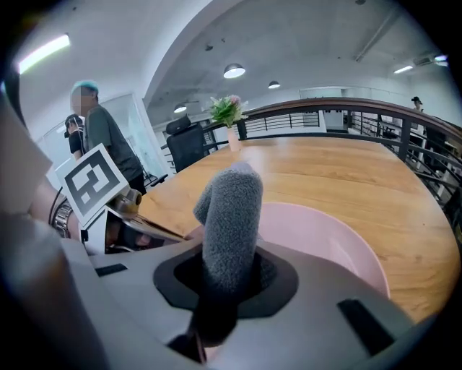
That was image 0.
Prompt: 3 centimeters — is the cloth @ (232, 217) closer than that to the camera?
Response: Nope

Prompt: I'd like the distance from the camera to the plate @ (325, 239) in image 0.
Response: 10.1 centimeters

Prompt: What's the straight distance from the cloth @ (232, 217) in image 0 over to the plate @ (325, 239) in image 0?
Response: 13.0 centimeters

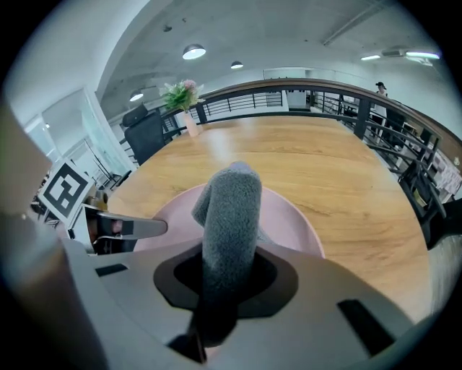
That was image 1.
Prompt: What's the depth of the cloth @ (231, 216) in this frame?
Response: 6.6 centimeters

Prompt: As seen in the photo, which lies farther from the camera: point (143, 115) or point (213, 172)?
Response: Point (143, 115)

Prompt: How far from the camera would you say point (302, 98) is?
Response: 384.0 centimeters

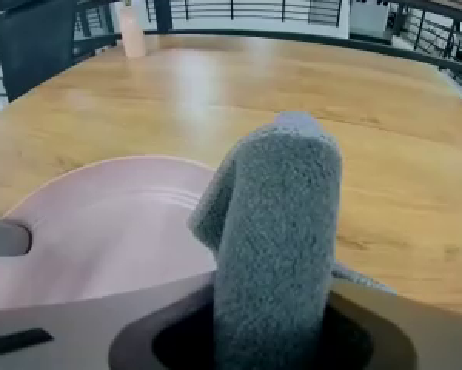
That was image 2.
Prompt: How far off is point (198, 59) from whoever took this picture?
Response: 49.8 centimeters

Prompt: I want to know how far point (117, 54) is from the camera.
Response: 59.7 centimeters

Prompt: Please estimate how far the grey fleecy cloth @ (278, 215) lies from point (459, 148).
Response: 33.8 centimeters

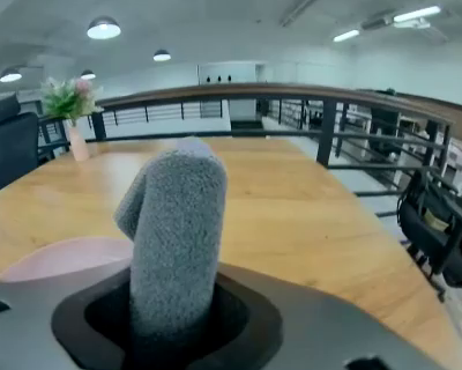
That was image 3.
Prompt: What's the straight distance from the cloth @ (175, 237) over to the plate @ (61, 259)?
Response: 21.2 centimeters

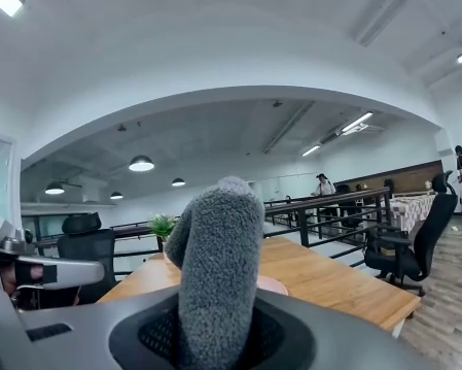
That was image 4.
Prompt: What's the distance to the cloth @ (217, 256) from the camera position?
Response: 6.4 centimeters

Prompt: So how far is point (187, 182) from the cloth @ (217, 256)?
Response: 549.6 centimeters

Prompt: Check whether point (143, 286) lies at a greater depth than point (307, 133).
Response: Nope

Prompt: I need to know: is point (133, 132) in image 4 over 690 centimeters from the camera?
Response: Nope

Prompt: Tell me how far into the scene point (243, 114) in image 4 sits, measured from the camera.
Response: 370.4 centimeters

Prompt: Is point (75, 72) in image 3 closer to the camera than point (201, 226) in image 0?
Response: Nope

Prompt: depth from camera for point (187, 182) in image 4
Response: 534.7 centimeters

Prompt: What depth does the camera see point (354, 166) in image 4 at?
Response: 437.9 centimeters

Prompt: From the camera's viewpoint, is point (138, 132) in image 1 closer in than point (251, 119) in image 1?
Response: Nope

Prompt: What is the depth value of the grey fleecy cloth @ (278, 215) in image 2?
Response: 6.8 centimeters

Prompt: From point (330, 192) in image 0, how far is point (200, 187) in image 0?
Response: 34.4 centimeters

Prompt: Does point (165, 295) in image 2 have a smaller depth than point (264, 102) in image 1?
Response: Yep

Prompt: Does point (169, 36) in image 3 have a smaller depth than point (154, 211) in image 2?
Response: Nope

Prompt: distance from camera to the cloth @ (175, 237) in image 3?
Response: 6.4 centimeters

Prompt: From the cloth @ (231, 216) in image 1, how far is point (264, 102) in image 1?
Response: 580.2 centimeters

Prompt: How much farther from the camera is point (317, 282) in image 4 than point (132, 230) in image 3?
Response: 36.7 centimeters

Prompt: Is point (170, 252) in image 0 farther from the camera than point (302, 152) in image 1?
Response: Nope

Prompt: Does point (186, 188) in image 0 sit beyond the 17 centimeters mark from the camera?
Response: Yep

